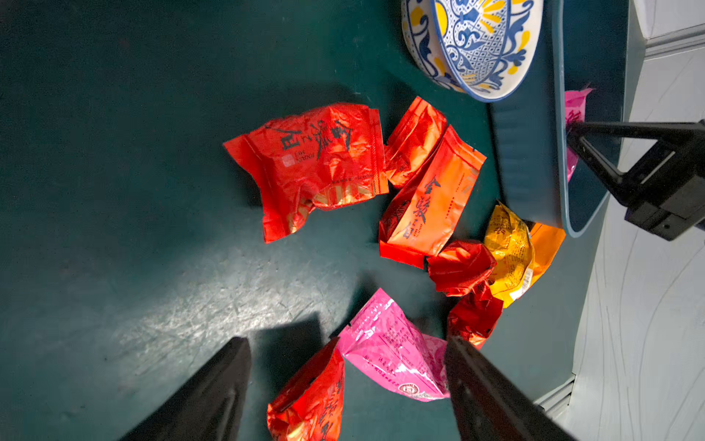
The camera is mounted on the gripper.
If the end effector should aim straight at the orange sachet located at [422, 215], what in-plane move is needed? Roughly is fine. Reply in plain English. Shift it 5 centimetres to the right and 1 centimetre up.
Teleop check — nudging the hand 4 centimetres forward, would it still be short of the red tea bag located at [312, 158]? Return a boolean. True
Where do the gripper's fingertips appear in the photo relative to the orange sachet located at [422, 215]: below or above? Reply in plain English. In the photo, the gripper's fingertips are below the orange sachet located at [422, 215].
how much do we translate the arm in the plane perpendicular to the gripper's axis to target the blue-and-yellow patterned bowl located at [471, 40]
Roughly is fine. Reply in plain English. Slide 10 centimetres to the right and 12 centimetres up.
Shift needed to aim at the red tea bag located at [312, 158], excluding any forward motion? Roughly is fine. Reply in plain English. 2 centimetres to the left and 5 centimetres up to line up with the red tea bag located at [312, 158].
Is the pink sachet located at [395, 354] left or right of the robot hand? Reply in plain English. Right for the pink sachet located at [395, 354].
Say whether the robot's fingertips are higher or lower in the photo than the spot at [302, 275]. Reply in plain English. In the photo, the robot's fingertips appear lower than the spot at [302, 275].
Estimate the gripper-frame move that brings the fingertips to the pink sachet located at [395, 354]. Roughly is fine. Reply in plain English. The TCP reaches the pink sachet located at [395, 354] after a tool-frame translation of 3 centimetres to the right, 8 centimetres down and 6 centimetres forward.
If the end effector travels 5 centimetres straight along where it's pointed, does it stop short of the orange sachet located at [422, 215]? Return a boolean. True
